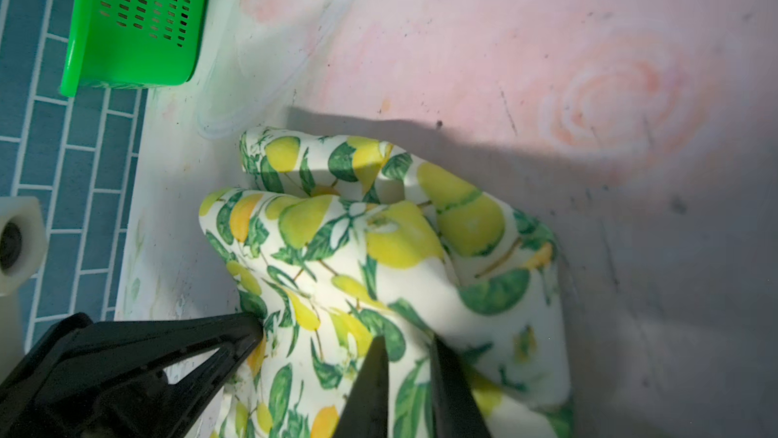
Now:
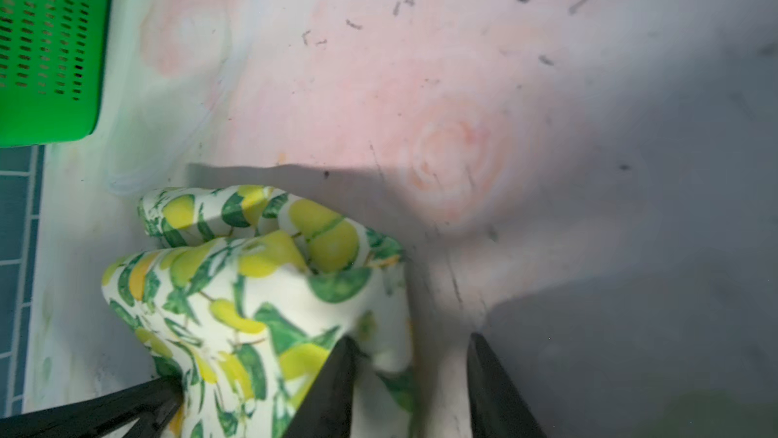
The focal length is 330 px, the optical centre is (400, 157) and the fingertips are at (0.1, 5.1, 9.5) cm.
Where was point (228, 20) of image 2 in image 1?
out of view
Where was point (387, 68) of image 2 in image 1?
[533, 2]
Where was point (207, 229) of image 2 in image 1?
[310, 177]
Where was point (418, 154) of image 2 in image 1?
[570, 103]
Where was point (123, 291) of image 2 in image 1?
[222, 228]
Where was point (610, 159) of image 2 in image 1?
out of view
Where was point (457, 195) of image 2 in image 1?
[625, 153]
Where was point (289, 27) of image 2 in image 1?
out of view
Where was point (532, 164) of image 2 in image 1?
[758, 118]
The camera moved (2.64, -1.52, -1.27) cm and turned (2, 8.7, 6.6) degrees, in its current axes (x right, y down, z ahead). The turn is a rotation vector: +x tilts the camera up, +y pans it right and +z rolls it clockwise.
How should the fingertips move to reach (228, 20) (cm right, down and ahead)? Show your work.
Same point in image 1: out of view, so can't triangulate
Estimated depth: about 20.5 cm
Right of the camera: about -10.7 cm
Down from the camera: about -8.0 cm
Offset = (right, down, depth) - fingertips = (-10.7, -8.0, 20.5) - (0.1, 5.1, 9.5) = (-10.8, -13.1, 11.0) cm
Between the fingers? no
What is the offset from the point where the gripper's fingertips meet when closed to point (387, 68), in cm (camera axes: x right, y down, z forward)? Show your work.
Same point in image 1: (533, 2)
Lens distortion: small
Without the rotation = (533, 2) rotated by (-2, -8.7, -6.6) degrees = (460, 12)
Parallax in x = 460 - 387 = 73 px
Pixels from centre = 460 - 400 = 60 px
Depth = (focal length * move right - pixels from centre * move ahead) / parallax = (330 * 2.64 - 60 * (-1.27)) / 73 = (871.2 - (-76.2)) / 73 = 947.4 / 73 = 13.0 cm
Right of the camera: about -0.5 cm
Down from the camera: about -3.3 cm
Offset = (right, down, depth) - fingertips = (-0.5, -3.3, 13.0) - (0.1, 5.1, 9.5) = (-0.6, -8.4, 3.5) cm
Between the fingers? no
